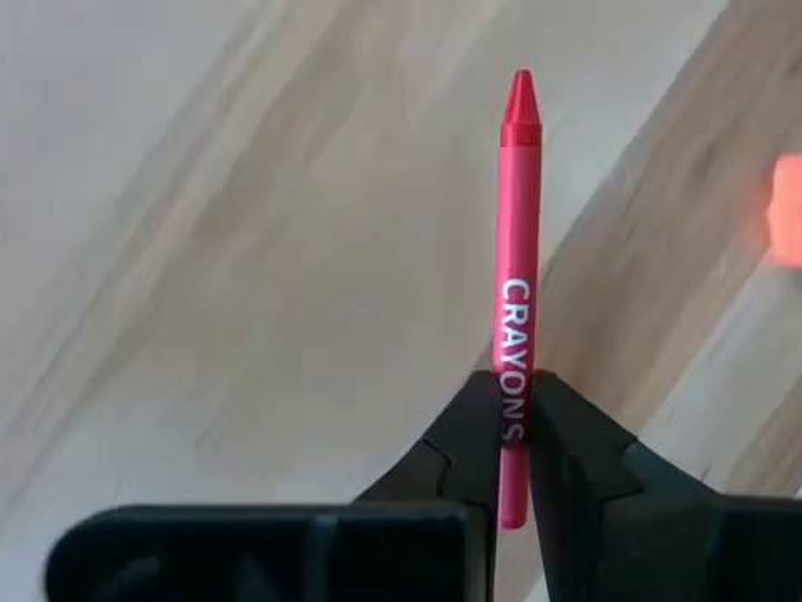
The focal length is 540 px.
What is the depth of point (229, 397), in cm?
12.3
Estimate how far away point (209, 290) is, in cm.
12.2
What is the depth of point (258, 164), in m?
0.12
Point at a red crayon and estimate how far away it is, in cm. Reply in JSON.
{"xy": [512, 293], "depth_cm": 9.8}
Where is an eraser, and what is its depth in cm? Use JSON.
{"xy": [797, 211], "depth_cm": 12.8}
